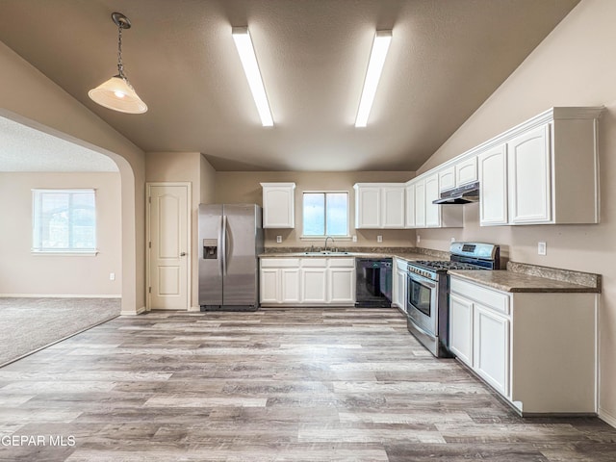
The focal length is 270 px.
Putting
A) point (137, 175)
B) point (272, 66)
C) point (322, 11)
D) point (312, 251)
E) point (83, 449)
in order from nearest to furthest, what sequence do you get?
point (83, 449), point (322, 11), point (272, 66), point (137, 175), point (312, 251)

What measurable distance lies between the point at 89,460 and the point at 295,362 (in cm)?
166

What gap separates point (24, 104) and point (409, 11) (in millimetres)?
3580

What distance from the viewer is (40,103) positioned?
8.97 feet

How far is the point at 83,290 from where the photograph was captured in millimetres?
5516

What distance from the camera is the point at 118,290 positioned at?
5566mm

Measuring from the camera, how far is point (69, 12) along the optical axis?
7.39 ft

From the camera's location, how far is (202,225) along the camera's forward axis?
4.51 meters

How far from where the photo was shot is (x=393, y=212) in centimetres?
505

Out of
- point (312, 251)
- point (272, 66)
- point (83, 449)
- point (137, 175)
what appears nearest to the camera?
point (83, 449)

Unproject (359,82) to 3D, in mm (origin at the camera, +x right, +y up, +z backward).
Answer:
(580, 1675, -3064)

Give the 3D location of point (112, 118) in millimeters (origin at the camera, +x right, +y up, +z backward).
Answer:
(-2615, 1497, -3631)

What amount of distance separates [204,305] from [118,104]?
3256 mm

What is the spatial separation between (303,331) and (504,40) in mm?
3795

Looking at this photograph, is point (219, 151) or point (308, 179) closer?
point (219, 151)

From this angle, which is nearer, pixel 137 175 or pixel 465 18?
pixel 465 18

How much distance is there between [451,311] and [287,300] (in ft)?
8.81

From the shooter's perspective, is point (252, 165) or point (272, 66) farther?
point (252, 165)

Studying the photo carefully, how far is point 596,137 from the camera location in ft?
6.56

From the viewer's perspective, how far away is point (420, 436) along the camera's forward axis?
5.86ft

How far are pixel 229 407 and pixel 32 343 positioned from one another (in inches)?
115

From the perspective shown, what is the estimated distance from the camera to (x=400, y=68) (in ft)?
9.42

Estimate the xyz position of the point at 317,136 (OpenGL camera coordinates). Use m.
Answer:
(0.14, 1.44, -4.12)
